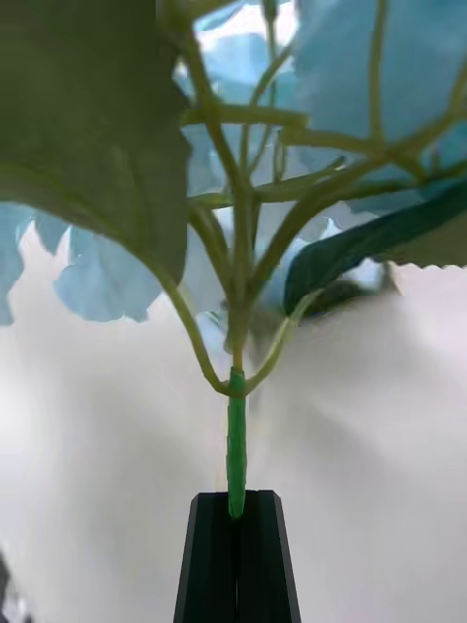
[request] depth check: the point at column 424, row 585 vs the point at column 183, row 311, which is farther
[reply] point at column 183, row 311
